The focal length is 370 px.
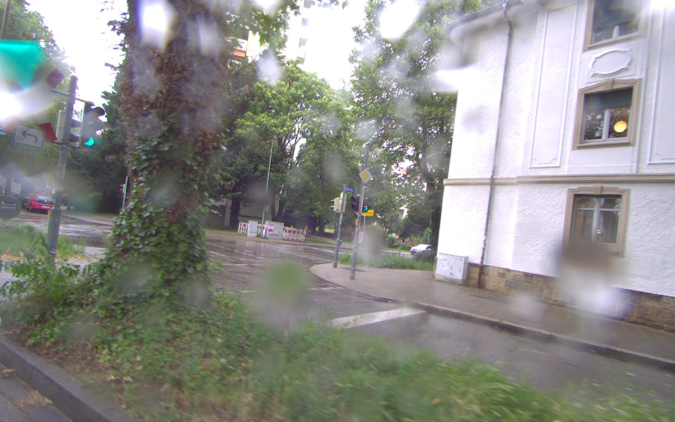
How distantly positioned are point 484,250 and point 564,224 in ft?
8.90

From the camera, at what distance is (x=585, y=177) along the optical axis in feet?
35.3

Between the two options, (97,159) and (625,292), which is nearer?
(97,159)

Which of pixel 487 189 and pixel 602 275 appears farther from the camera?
pixel 487 189

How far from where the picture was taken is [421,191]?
21300 mm

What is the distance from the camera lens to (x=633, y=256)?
9.73 meters

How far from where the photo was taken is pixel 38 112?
6376mm

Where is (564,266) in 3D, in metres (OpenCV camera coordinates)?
(6.91, 1.61, 10.94)

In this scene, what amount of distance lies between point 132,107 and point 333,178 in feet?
61.9

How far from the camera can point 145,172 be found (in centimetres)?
3258

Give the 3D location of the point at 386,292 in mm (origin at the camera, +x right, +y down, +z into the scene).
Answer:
(1478, 2338, 10853)

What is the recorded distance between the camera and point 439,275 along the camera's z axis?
13949 mm

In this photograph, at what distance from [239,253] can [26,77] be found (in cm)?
2615

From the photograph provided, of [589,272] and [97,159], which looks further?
[589,272]

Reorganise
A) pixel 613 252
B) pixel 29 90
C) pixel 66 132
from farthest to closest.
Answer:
pixel 613 252 > pixel 66 132 > pixel 29 90

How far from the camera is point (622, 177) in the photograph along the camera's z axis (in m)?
10.1

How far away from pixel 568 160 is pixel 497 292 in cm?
466

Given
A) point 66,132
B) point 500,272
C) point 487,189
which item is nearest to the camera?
point 66,132

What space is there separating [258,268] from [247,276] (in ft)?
7.17

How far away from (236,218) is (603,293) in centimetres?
3450

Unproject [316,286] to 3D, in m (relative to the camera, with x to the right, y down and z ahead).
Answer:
(-0.59, 2.06, 10.29)

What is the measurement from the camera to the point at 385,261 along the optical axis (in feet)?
58.7

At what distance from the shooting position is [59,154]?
6.68 meters
